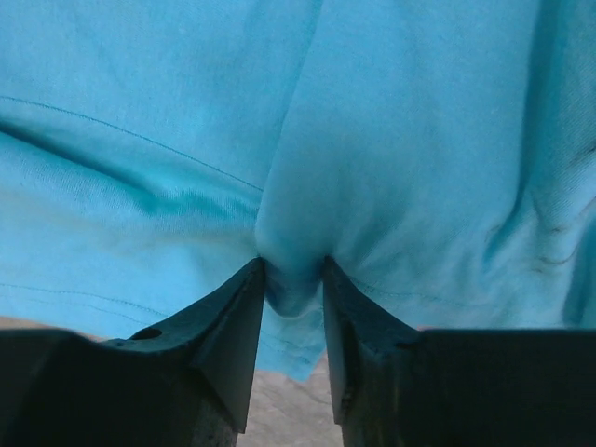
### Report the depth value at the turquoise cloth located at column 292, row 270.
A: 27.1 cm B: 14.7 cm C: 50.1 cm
B

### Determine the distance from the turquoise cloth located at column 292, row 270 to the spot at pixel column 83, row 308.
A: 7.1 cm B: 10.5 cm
B

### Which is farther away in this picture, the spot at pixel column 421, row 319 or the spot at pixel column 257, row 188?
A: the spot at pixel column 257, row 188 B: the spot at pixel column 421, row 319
B

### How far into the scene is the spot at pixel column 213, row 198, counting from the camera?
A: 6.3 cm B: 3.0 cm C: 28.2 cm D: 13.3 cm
D

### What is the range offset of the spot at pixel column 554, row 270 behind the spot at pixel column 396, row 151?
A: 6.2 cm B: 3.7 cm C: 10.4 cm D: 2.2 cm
D

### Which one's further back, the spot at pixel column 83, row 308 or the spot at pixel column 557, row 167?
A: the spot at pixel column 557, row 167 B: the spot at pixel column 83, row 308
B

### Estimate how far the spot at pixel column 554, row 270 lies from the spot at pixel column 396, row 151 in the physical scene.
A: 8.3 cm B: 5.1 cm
A

